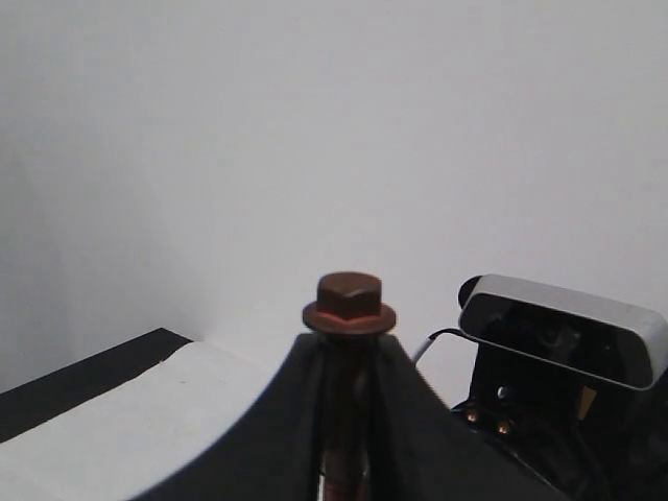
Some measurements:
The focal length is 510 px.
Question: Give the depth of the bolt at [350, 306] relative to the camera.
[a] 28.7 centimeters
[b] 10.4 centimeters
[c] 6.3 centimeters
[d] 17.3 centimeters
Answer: b

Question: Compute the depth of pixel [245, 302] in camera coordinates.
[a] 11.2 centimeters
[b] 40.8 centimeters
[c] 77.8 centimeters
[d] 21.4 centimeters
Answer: c

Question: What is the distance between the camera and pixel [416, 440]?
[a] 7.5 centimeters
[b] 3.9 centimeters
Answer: a

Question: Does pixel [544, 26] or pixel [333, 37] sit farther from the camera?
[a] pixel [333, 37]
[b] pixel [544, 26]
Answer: a

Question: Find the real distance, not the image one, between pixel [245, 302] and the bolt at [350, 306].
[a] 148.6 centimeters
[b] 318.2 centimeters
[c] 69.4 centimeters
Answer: c

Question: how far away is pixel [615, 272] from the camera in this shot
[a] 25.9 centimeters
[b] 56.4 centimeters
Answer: b

